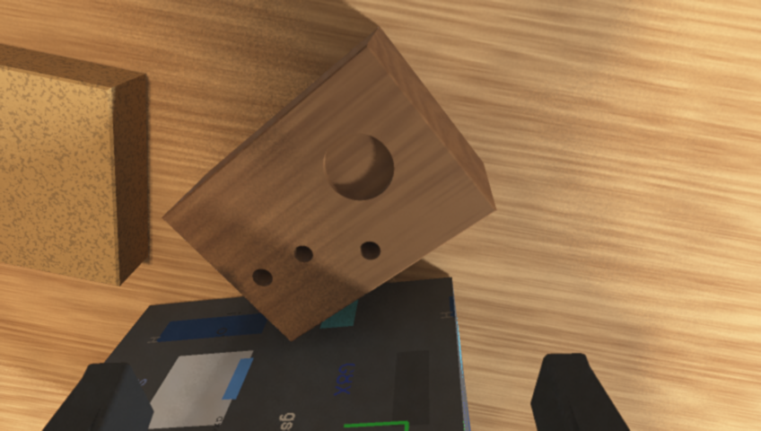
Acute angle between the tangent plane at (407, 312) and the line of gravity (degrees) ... 0°
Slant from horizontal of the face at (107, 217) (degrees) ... 0°
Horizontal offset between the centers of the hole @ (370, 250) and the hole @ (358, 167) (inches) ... 1 in
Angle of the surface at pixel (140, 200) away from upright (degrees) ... 0°
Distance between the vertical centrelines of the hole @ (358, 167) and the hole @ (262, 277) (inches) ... 2 in
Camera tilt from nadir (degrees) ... 26°
